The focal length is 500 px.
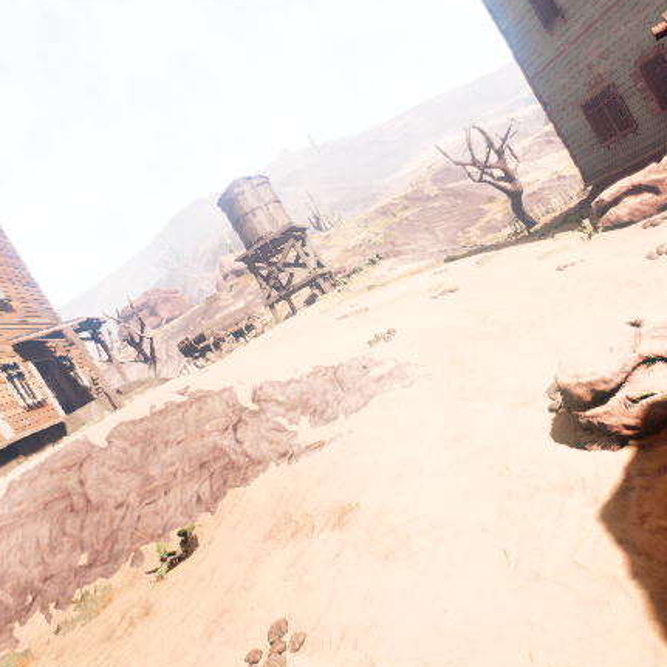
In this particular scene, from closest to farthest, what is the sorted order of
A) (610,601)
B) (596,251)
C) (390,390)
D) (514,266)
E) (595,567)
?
(610,601) → (595,567) → (390,390) → (596,251) → (514,266)

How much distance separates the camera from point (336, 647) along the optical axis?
365cm

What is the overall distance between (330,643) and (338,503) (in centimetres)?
232

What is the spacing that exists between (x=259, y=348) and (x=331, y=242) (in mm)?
24049

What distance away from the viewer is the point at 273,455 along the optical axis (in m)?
8.65

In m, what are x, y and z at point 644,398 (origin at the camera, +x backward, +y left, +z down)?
(-3.45, -2.30, 0.48)

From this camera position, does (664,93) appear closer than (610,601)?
No

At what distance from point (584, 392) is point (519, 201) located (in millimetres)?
22636

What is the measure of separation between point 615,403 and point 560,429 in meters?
0.87

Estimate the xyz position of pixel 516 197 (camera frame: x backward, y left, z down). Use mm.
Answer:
(-23620, -9313, -6931)

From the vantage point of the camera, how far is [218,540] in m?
7.45

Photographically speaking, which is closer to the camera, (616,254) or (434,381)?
(434,381)

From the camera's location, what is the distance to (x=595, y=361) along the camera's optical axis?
12.5 feet

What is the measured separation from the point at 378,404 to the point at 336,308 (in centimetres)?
1141

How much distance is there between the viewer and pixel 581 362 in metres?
3.92

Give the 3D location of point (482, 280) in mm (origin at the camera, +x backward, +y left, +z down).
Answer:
(-11891, -3743, -1333)

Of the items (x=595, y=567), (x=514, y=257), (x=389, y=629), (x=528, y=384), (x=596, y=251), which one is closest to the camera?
(x=595, y=567)

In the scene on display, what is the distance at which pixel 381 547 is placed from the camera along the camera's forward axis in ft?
14.8

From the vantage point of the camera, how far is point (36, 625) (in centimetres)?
862

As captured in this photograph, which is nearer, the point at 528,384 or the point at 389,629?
the point at 389,629

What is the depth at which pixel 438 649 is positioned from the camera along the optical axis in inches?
119

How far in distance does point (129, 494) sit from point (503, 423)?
276 inches

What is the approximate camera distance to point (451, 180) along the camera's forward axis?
54.5 meters
